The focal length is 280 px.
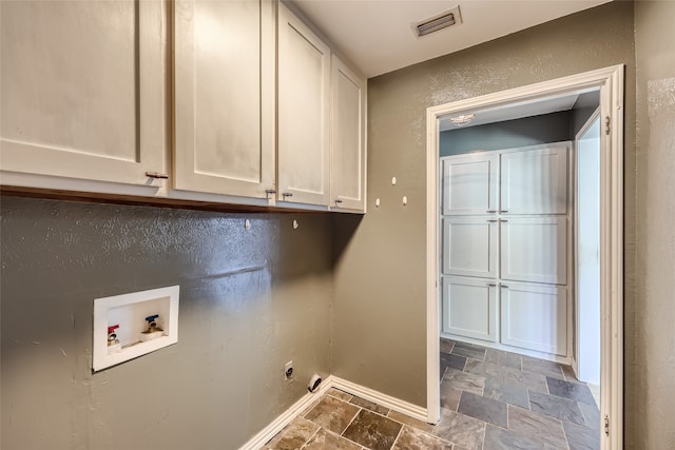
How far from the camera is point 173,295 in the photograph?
1272mm

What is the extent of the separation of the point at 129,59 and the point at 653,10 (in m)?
2.00

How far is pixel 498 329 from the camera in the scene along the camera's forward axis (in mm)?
2996

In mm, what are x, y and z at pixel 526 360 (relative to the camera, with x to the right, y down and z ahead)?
(1829, 1314, 2734)

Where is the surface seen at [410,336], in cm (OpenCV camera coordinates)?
(51, 78, 197)

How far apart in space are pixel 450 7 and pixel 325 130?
0.86m

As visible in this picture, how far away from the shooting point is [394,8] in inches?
55.5

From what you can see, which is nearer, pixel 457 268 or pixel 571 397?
pixel 571 397

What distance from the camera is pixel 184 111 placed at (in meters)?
0.93

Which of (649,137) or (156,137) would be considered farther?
(649,137)

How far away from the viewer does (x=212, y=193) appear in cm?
102

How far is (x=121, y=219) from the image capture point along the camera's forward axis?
1.10 metres

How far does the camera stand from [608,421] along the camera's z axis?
140 cm

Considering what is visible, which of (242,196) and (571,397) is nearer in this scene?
(242,196)

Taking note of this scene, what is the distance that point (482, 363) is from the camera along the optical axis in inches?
106

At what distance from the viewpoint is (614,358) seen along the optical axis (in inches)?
53.7

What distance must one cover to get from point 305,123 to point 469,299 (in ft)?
8.90

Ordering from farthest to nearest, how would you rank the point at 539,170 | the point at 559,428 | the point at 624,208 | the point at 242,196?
the point at 539,170 > the point at 559,428 > the point at 624,208 > the point at 242,196

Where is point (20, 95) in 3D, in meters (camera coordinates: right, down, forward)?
(-0.71, -0.29, 0.63)

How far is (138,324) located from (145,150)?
801mm

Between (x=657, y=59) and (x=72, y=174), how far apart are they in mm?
2110

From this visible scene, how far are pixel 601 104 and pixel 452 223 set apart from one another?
1909 mm

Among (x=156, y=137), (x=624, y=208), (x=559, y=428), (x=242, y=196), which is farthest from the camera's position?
(x=559, y=428)
